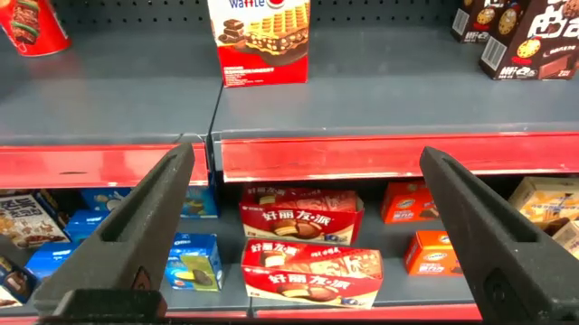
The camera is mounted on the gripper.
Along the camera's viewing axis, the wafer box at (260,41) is 29.2 centimetres out.
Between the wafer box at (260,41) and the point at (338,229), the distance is 40.3 centimetres.
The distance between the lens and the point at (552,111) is 28.2 centimetres.
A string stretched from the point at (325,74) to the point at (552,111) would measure 22.3 centimetres.
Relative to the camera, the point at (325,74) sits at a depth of 34.4 centimetres.
